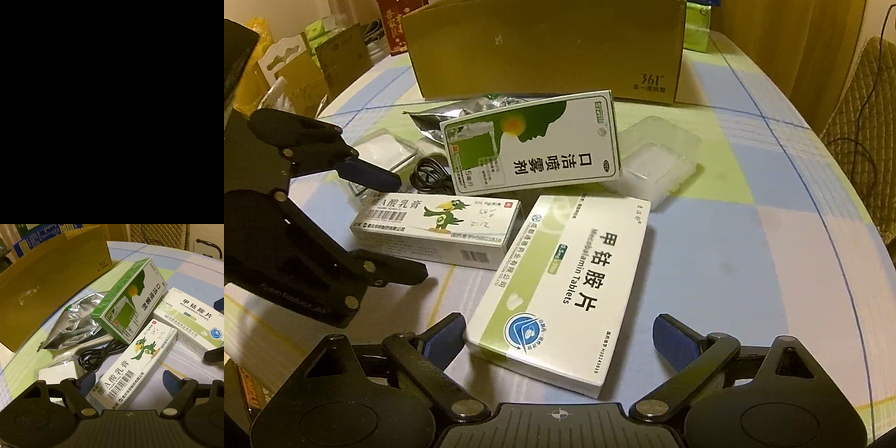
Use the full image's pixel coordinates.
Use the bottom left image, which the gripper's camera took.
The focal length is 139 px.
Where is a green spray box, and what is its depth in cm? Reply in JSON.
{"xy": [130, 300], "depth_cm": 16.6}
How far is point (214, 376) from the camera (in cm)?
15.3
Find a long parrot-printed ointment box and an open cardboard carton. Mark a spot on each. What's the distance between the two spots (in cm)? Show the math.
Long parrot-printed ointment box: pixel (132, 367), depth ≈ 15.4 cm
Open cardboard carton: pixel (44, 281), depth ≈ 22.4 cm
Offset across the image ≈ 22.7 cm
Depth offset = 22.4 - 15.4 = 7.0 cm
Distance = √(offset across the image² + depth offset²) = √(22.7² + 7.0²) = 23.8 cm
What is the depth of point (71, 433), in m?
0.044
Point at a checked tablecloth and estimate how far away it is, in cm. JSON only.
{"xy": [197, 275], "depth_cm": 28.2}
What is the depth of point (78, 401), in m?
0.068
